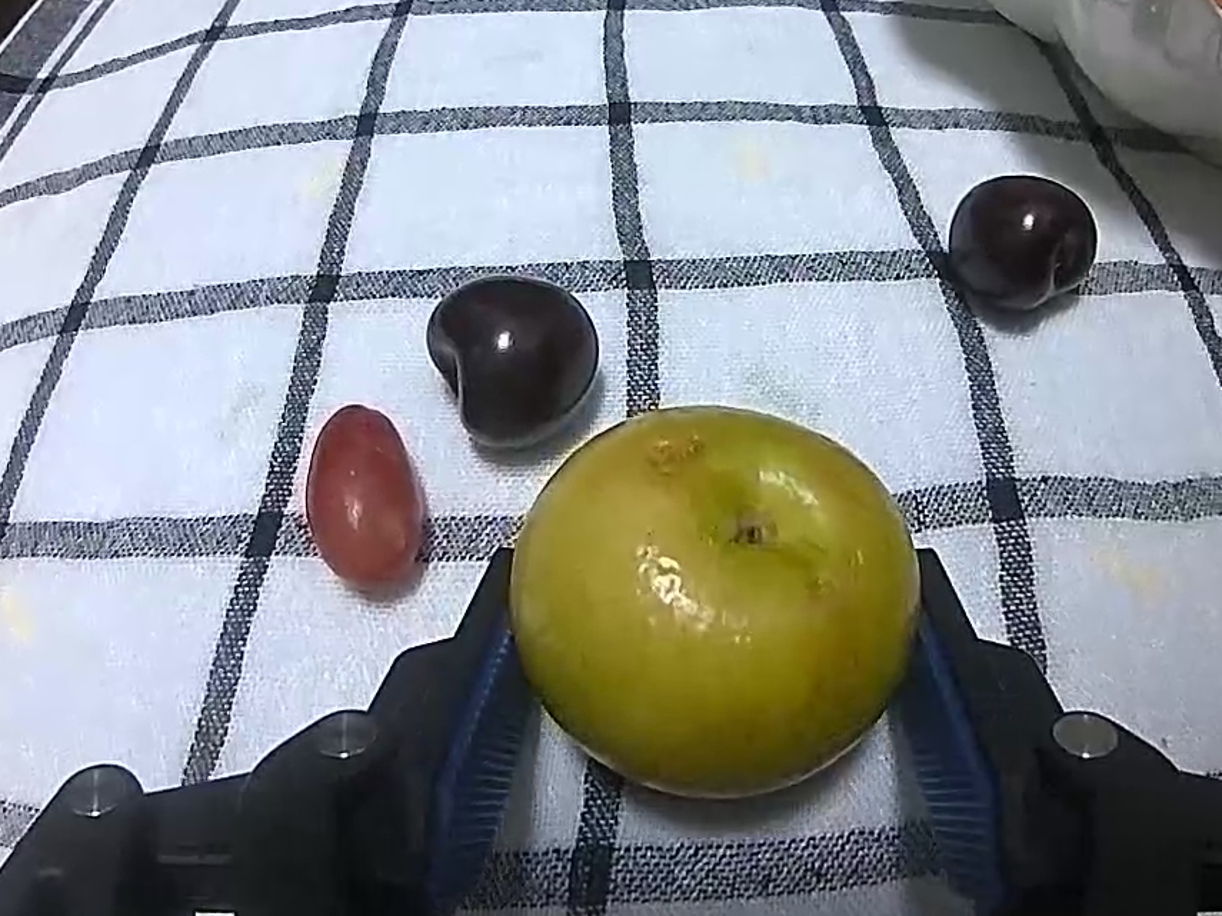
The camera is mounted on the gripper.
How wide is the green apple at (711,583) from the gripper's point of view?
0.044m
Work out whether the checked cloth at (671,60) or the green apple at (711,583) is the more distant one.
the checked cloth
